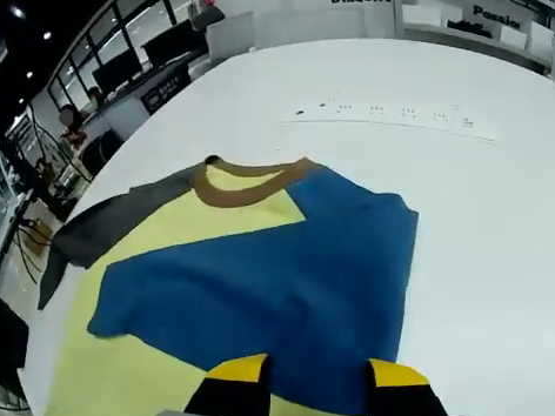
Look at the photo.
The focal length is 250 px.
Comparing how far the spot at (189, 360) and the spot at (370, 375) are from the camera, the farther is the spot at (189, 360).
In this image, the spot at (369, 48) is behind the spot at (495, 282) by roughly 424mm.
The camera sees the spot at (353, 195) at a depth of 195mm.
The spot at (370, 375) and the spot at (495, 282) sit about 119mm from each other.
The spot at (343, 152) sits 247mm from the camera.
